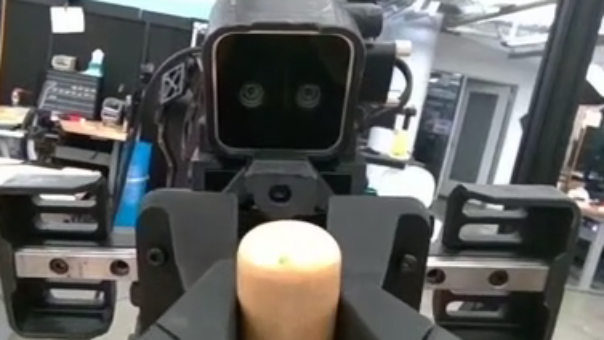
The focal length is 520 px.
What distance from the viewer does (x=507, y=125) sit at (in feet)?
17.640

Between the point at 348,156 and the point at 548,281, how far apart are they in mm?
76

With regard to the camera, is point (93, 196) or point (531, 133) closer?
point (93, 196)

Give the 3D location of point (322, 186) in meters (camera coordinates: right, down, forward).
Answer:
(0.006, 0.005, 0.168)

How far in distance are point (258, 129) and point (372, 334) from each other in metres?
0.109

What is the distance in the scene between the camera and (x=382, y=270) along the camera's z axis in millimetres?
135

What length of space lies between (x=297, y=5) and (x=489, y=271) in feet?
0.343

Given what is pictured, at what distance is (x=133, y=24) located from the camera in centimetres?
466.6

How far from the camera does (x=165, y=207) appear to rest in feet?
0.464

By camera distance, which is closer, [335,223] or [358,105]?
[335,223]

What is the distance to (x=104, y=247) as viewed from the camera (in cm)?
16.5

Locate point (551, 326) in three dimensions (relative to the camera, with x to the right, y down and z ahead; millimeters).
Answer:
(84, 53, 184)

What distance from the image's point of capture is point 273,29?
156 millimetres

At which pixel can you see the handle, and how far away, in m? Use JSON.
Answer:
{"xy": [287, 307], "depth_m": 0.080}

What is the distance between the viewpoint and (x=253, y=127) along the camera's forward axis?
17.3 cm

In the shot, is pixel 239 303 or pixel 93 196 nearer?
pixel 239 303

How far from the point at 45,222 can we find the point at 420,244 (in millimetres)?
122

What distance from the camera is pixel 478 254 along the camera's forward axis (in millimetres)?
181
